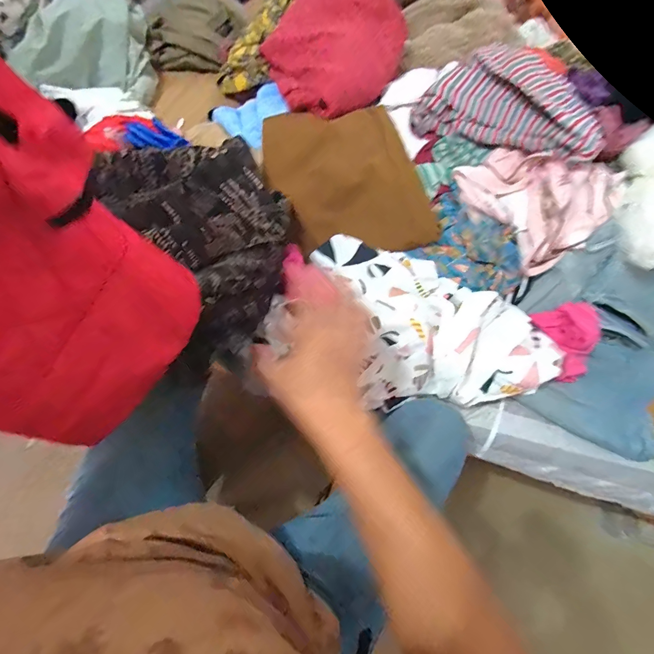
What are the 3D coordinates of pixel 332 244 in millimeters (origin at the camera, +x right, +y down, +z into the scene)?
(8, -139, 630)

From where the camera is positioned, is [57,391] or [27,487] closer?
[57,391]

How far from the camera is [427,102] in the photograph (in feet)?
2.143

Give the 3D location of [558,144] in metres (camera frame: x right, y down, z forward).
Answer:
(0.355, -0.280, 0.572)

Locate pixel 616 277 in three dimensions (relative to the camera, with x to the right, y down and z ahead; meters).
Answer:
(0.465, -0.079, 0.600)

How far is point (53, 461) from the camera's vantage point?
88.4 cm

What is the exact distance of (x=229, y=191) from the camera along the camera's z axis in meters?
0.556

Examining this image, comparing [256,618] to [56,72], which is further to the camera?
[56,72]

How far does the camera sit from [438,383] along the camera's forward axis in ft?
1.876

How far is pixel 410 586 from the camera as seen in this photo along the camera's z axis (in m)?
0.285

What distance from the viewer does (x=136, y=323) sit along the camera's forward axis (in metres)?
0.345

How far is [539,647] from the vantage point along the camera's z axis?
78.2 cm

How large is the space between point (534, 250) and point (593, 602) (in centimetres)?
76.3

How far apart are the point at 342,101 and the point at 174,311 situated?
555 mm

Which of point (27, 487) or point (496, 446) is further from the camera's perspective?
point (27, 487)

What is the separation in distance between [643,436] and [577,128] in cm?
47.5

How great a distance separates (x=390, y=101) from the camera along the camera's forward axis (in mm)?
754

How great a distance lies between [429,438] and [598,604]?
26.30 inches

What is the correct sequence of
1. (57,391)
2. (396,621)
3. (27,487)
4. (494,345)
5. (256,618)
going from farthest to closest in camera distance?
(27,487) > (494,345) > (57,391) > (396,621) > (256,618)

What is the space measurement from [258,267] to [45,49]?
0.631 m

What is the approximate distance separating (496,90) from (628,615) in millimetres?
1022

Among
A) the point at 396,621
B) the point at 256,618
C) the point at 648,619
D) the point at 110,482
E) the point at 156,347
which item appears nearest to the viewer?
the point at 256,618

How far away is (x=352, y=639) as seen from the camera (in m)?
0.417
